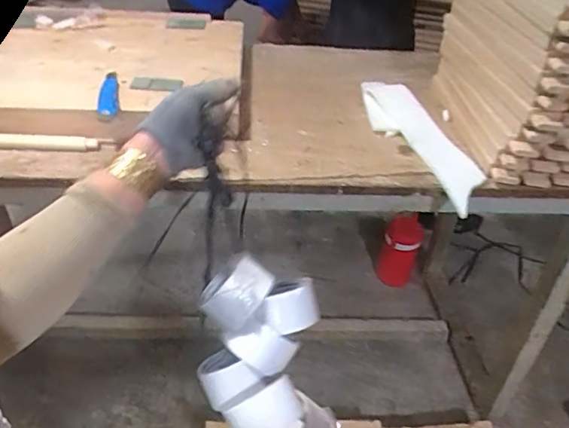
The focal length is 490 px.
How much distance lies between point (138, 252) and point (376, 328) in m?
0.86

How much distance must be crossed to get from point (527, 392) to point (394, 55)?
106.6cm

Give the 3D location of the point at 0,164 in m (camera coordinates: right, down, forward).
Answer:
(-0.482, -0.084, 0.838)

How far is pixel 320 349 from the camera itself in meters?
1.52

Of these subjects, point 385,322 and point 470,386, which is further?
point 385,322

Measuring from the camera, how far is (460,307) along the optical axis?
1.77 metres

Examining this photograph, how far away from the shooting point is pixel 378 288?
72.05 inches

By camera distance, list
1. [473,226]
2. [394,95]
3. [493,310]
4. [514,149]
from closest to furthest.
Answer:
[514,149], [394,95], [493,310], [473,226]

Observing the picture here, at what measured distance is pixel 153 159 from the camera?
0.49 metres

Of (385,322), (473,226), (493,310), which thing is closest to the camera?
(385,322)

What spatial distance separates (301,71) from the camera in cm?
125.3

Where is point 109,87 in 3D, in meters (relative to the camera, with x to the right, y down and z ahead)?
(-0.328, -0.236, 0.924)

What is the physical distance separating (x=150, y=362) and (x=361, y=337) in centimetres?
66.7

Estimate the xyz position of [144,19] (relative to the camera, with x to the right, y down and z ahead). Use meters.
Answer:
(-0.350, -0.486, 1.233)

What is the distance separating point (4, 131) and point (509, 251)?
6.198 feet

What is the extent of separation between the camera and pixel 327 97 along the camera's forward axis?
1.14 metres

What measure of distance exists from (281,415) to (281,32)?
1.94 m

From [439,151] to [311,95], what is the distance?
1.187ft

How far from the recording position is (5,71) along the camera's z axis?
102.5cm

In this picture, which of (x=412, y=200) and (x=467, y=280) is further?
(x=467, y=280)

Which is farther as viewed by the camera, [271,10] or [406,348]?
[271,10]

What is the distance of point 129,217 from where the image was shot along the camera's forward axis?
0.48 m

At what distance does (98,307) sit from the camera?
165.9cm
